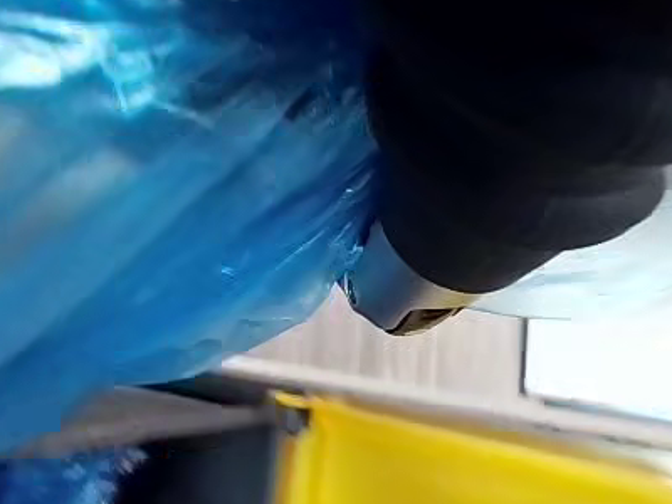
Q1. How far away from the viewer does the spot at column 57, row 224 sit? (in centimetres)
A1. 8.8 cm

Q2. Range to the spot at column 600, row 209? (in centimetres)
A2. 7.6 cm

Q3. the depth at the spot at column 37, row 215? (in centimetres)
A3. 8.7 cm

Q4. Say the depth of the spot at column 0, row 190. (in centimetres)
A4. 8.3 cm

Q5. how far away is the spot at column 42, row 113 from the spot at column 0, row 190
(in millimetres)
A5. 14 mm

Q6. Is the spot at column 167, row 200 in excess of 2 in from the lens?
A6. yes

